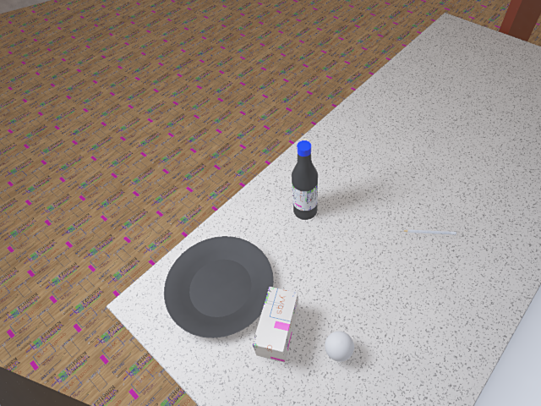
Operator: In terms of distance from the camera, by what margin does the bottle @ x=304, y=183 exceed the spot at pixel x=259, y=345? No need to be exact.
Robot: 130 millimetres.
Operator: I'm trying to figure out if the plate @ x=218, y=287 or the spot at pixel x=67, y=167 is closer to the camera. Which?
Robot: The plate @ x=218, y=287.
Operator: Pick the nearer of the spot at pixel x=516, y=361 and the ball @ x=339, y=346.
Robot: The spot at pixel x=516, y=361.
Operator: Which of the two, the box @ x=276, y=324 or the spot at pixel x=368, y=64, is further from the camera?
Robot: The spot at pixel x=368, y=64.
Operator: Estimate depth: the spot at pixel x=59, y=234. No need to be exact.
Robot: 2089 millimetres.
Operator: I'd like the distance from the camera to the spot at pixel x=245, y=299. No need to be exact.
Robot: 890 millimetres.
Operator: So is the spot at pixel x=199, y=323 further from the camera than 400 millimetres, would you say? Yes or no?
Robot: Yes.
